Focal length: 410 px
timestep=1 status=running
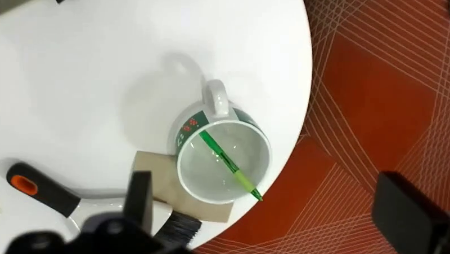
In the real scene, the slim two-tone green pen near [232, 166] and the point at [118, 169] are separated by 16.3 cm, point to point.
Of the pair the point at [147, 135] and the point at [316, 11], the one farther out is the point at [316, 11].
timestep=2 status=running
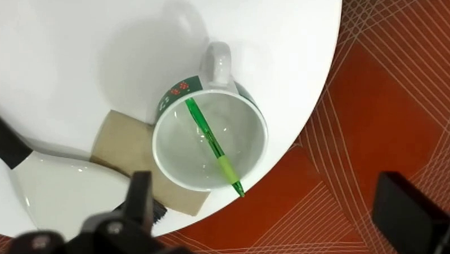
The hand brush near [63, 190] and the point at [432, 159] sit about 79.3 cm from each other.
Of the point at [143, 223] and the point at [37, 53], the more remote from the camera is the point at [37, 53].
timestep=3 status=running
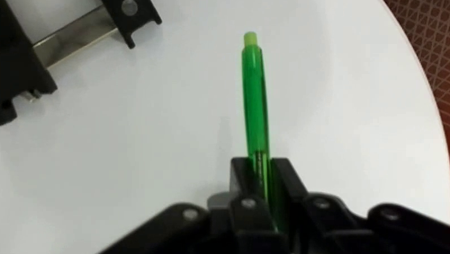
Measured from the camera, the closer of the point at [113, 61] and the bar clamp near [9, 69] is the bar clamp near [9, 69].
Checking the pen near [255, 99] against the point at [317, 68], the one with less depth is the pen near [255, 99].
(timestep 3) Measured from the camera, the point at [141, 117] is 27.6 cm away.
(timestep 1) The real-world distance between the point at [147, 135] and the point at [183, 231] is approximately 17.1 cm.
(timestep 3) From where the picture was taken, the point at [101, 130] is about 27.3 cm away.
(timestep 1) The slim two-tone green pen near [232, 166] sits 55.1 cm from the camera.
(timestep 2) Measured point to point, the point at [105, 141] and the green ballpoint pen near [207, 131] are 12.8 cm apart.
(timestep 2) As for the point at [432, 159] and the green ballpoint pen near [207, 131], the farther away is the point at [432, 159].
